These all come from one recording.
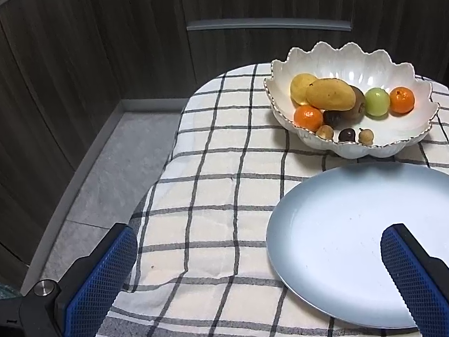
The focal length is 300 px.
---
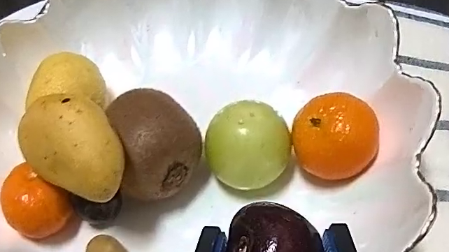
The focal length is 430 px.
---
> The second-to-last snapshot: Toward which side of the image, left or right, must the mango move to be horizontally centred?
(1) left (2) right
(1) left
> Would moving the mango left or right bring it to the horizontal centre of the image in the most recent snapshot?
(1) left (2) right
(2) right
